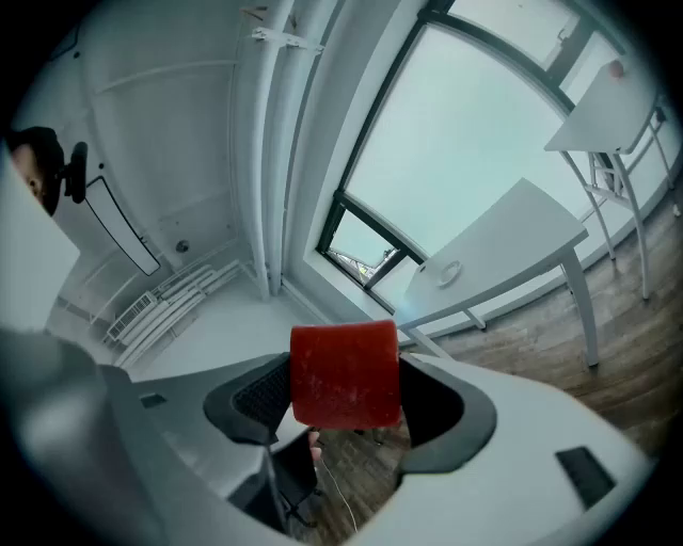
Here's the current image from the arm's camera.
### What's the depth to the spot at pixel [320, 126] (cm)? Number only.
88.4

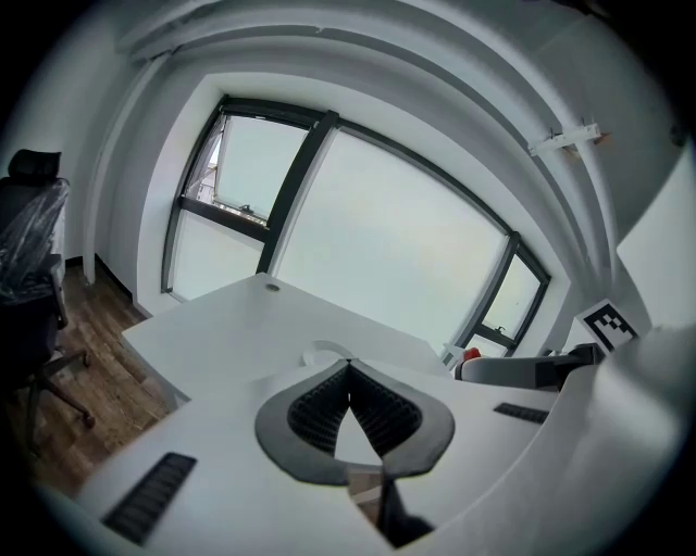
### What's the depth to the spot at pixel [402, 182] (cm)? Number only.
94.2

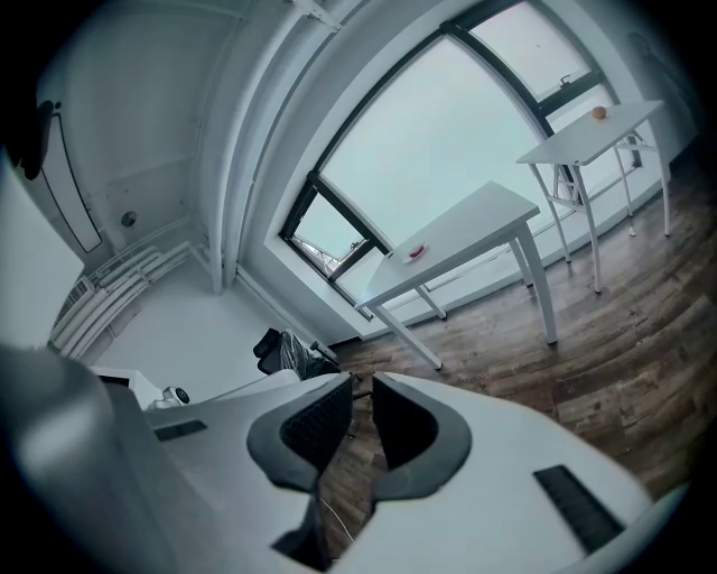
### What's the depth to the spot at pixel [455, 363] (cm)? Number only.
98.3

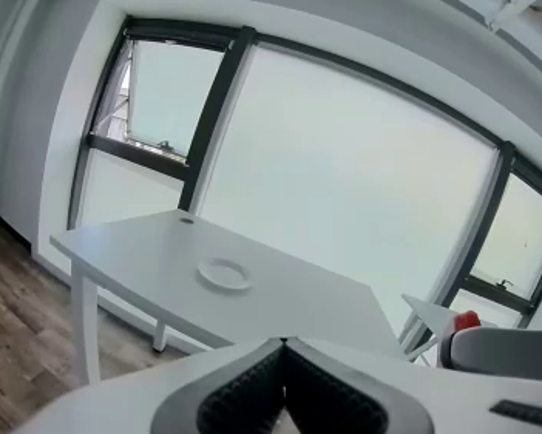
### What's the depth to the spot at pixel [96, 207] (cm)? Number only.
144.2

